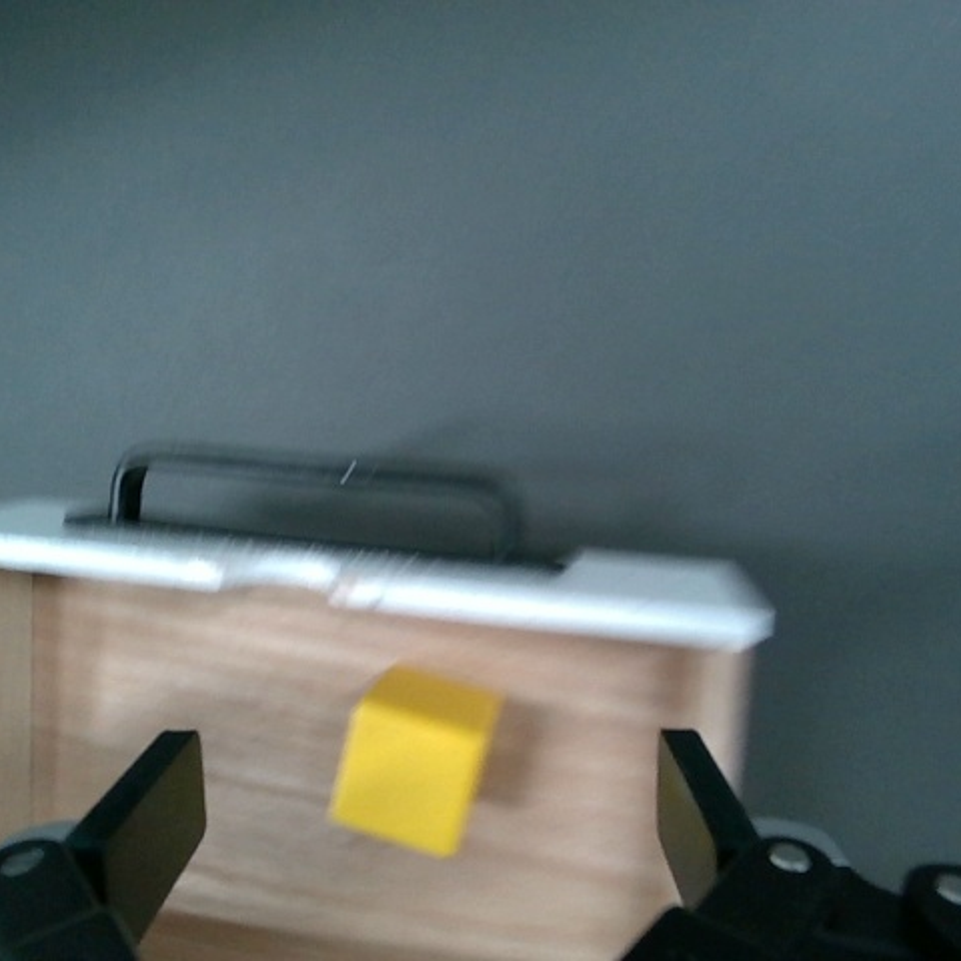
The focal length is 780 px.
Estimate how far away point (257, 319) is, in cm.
42.3
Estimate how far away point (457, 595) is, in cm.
24.9
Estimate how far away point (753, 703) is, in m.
0.422
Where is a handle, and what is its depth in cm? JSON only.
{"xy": [507, 515], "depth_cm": 28.8}
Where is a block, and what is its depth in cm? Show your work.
Pixel: (417, 739)
Opposite edges: (389, 840), (436, 675)
Size in the image = √((436 − 389)² + (840 − 675)²) = 172 px
Actual size ≈ 6.4 cm
Depth = focal length × actual size / size in the image = 780 × 6.4 / 172 = 29.0 cm
